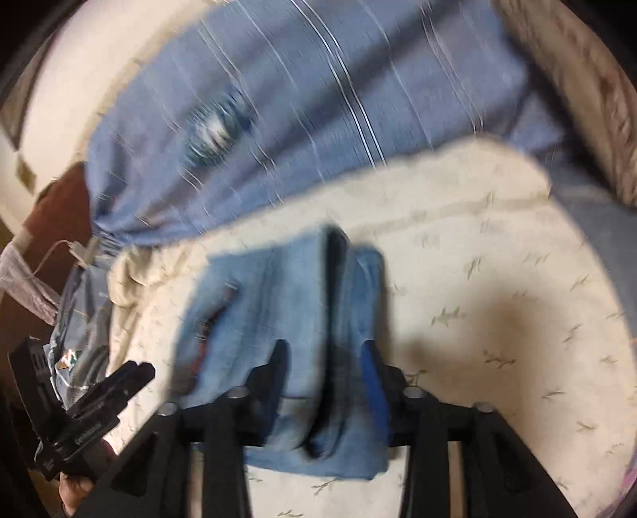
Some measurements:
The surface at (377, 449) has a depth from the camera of 11.6 centimeters.
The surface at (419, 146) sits 25.6 centimeters from the camera.
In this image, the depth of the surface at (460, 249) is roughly 17.2 centimeters.
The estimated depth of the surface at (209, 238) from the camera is 37.3 centimeters.
